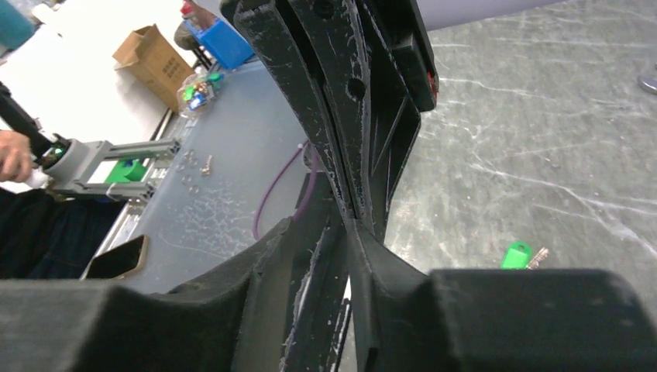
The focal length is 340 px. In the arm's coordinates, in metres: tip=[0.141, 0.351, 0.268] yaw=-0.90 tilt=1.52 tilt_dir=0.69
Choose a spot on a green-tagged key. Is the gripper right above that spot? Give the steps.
Green-tagged key: at (516, 259)
Where the gripper would land: (432, 343)
Gap right in the picture ≈ 0.098 m
Gap up in the picture ≈ 0.073 m
Picture right, in the arm's axes = (cos(yaw), sin(yaw)) = (cos(-0.90), sin(-0.90)) = (0.622, -0.783)
Picture up, in the arm's axes = (-sin(yaw), cos(yaw)) = (0.783, 0.622)
Move = gap right · picture right + gap up · picture up = 0.098 · (0.622, -0.783) + 0.073 · (0.783, 0.622) = (0.118, -0.031) m
New position = tip + move = (0.141, 0.351) + (0.118, -0.031) = (0.259, 0.320) m
Length of the move = √(0.118² + (-0.031)²) = 0.122 m
Lined up (within 0.02 m)? 0.122 ≥ 0.02, so no
